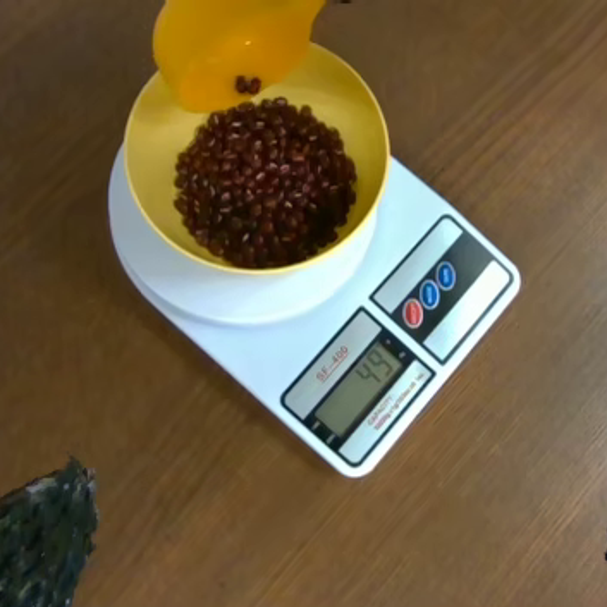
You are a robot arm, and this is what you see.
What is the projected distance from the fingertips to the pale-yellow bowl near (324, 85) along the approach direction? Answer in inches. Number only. 9.2
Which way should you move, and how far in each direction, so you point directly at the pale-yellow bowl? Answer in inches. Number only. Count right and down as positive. (-0.8, -2.0)
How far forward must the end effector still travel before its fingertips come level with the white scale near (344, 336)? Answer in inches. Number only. 7.7
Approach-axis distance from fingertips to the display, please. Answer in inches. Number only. 7.0
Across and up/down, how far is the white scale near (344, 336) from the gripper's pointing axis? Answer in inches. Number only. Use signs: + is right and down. (-0.4, 2.9)
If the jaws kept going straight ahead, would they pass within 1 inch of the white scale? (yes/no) no
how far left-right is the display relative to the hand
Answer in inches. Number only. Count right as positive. -0.3
